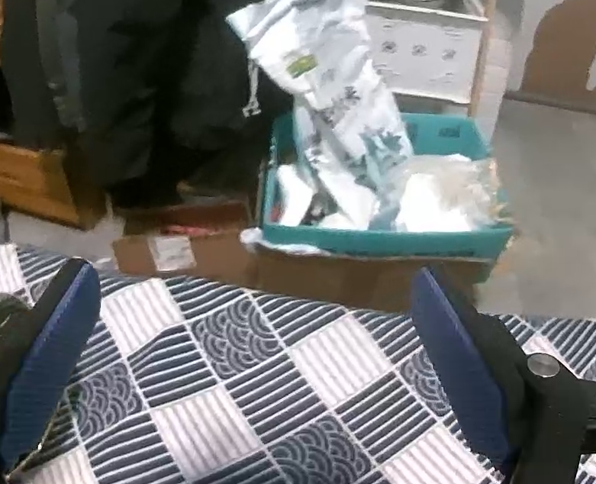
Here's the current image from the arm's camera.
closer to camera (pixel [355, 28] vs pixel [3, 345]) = pixel [3, 345]
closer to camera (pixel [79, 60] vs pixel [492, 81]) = pixel [79, 60]
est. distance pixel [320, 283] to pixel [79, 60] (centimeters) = 47.1
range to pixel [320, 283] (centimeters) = 68.1
